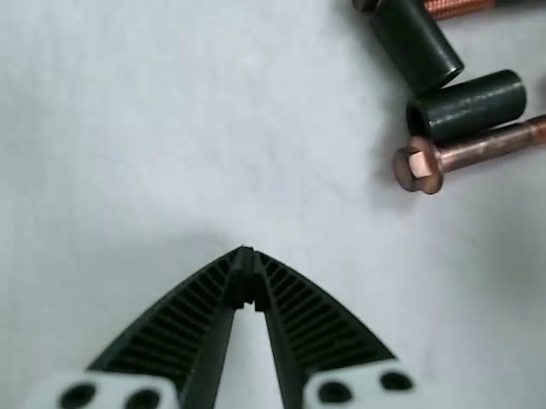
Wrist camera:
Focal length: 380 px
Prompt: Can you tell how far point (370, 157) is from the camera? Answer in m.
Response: 0.140 meters.

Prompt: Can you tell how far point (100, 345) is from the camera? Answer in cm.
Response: 13.6 centimeters.

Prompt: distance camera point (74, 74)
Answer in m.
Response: 0.149 meters.

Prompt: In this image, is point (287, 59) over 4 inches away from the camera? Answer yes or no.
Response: Yes.

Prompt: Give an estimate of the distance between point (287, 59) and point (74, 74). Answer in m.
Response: 0.083 meters.

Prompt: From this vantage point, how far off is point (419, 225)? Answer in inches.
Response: 5.4 inches.

